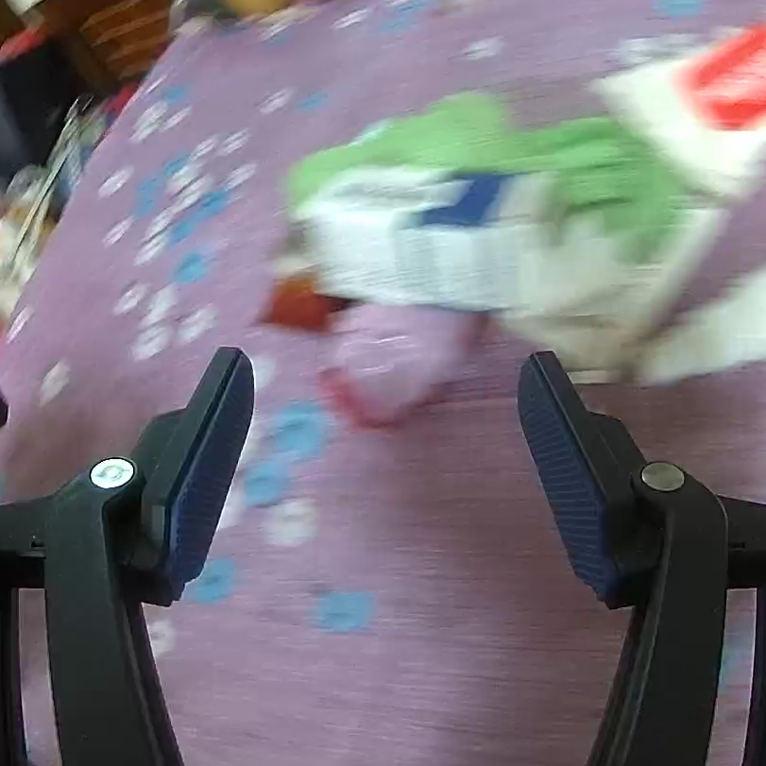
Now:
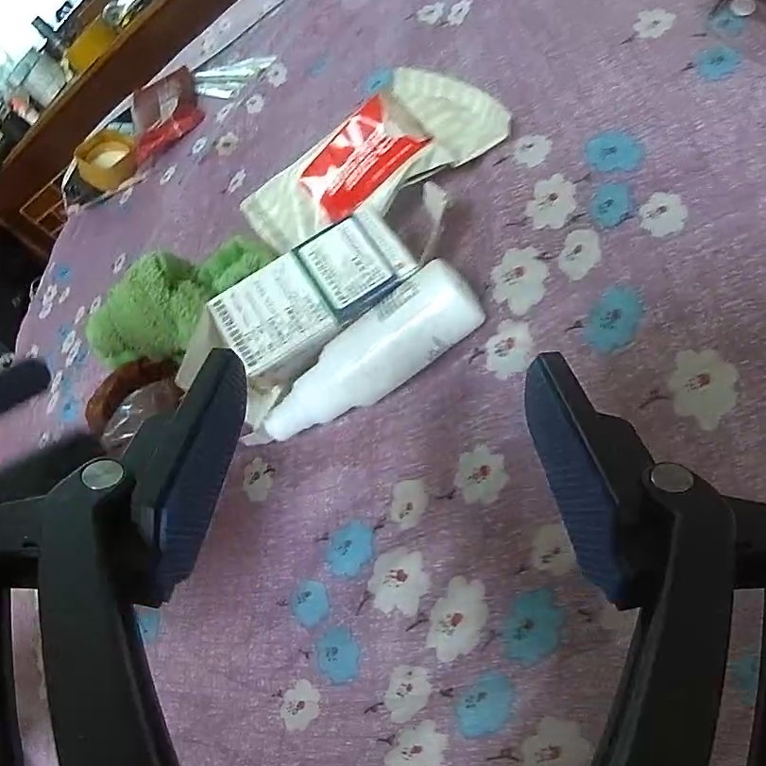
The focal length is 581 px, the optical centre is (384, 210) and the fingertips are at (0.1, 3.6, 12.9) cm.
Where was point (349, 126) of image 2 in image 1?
[744, 40]
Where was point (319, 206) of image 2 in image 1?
[702, 114]
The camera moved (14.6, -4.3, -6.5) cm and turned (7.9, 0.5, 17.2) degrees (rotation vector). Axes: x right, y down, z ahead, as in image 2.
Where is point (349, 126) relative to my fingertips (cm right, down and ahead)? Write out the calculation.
Match in image 1: (744, 40)
Lens distortion: too large to triangulate
Depth ≈ 28.4 cm
Right of the camera = (x − centre x) × depth ÷ focal length = (349 − 384) × 28.4 ÷ 581 = -1.7 cm
Down from the camera = (y − centre y) × depth ÷ focal length = (126 − 210) × 28.4 ÷ 581 = -4.1 cm
From the fingertips = (right, down, depth) − fingertips = (-1.7, -4.1, 28.4) − (0.1, 3.6, 12.9) = (-1.8, -7.7, 15.5) cm
Is that point where the fingertips would close? no
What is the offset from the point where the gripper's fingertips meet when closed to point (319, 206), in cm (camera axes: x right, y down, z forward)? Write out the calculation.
Match in image 1: (702, 114)
Lens distortion: too large to triangulate
Depth ≈ 28.0 cm
Right of the camera = (x − centre x) × depth ÷ focal length = (319 − 384) × 28.0 ÷ 581 = -3.1 cm
Down from the camera = (y − centre y) × depth ÷ focal length = (206 − 210) × 28.0 ÷ 581 = -0.2 cm
From the fingertips = (right, down, depth) − fingertips = (-3.1, -0.2, 28.0) − (0.1, 3.6, 12.9) = (-3.2, -3.8, 15.1) cm
Is that point where the fingertips would close? no
